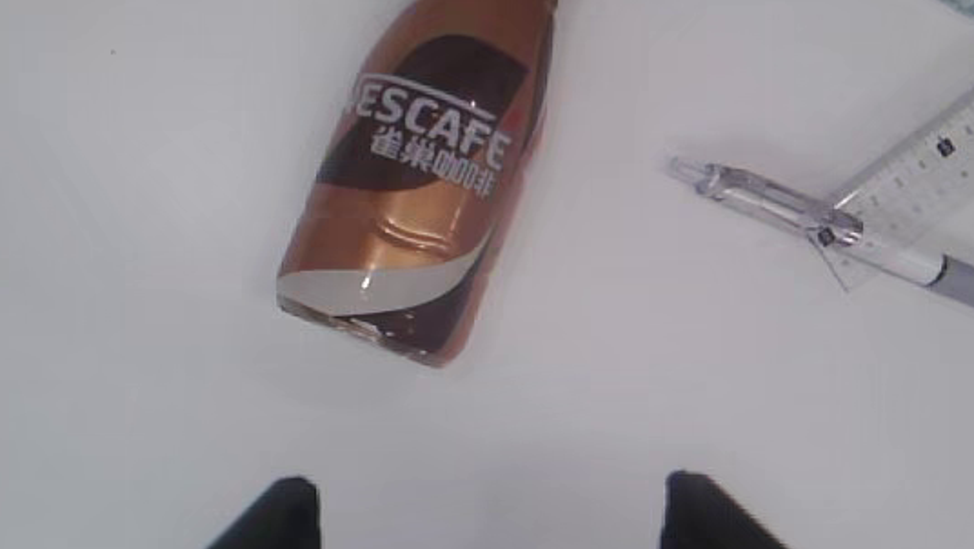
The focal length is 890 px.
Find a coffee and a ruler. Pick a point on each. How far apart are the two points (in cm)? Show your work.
Coffee: pixel (429, 171), depth ≈ 23.6 cm
Ruler: pixel (965, 126), depth ≈ 29.7 cm
Offset in the image plane ≈ 17.5 cm
Depth offset = 29.7 - 23.6 = 6.1 cm
Straight-line distance = √(offset in the image plane² + depth offset²) = √(17.5² + 6.1²) = 18.5 cm
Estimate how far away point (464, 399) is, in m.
0.295
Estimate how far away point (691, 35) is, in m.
0.302
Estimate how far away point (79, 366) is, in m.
0.285
